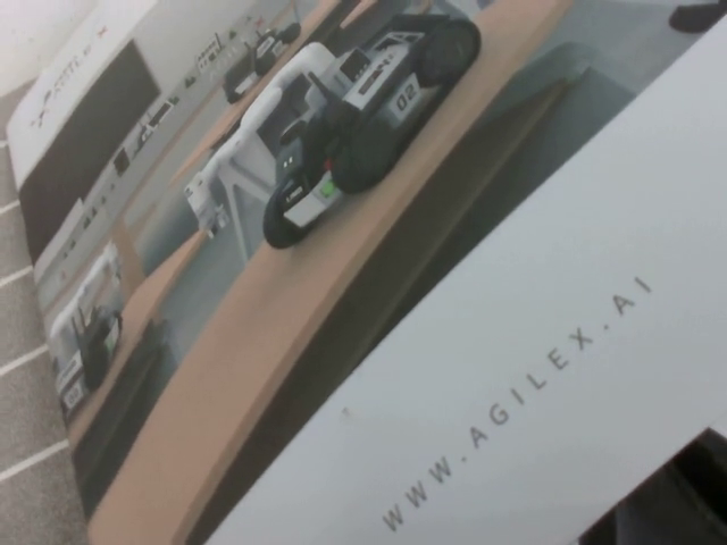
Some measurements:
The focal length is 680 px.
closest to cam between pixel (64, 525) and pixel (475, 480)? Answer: Pixel (475, 480).
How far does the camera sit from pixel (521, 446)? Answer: 12 cm.
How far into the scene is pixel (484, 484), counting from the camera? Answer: 12 cm.
